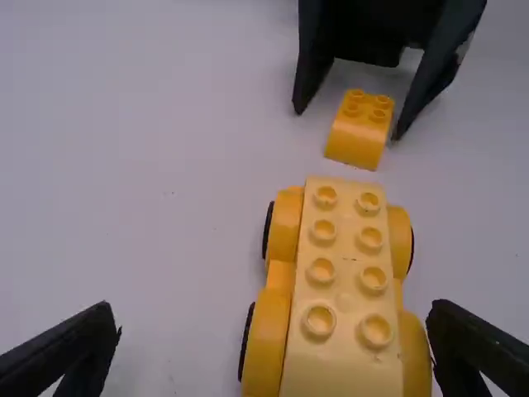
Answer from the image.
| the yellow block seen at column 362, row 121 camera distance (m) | 0.190 |
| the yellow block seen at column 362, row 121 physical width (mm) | 31 |
